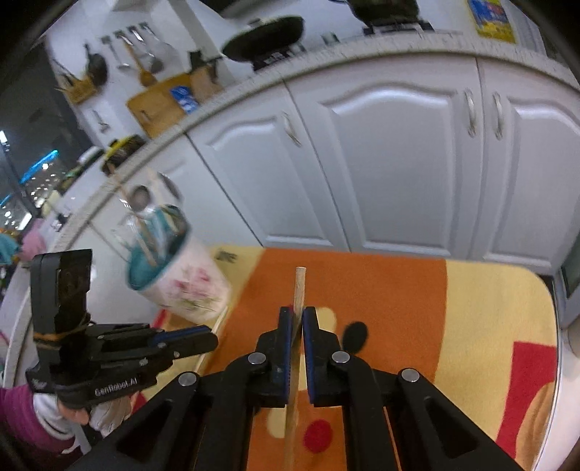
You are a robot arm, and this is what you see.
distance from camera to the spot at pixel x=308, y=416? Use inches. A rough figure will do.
Close to 7 inches.

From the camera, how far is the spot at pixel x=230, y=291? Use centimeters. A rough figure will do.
Its depth is about 32 centimeters.

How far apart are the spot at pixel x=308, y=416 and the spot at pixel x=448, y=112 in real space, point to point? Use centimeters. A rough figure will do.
About 57 centimeters.

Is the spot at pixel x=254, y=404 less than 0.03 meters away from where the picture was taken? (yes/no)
no

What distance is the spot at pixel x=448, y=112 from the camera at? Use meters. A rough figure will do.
Around 0.31 meters.

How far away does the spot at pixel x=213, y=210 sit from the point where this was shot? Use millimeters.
Approximately 844 millimeters.

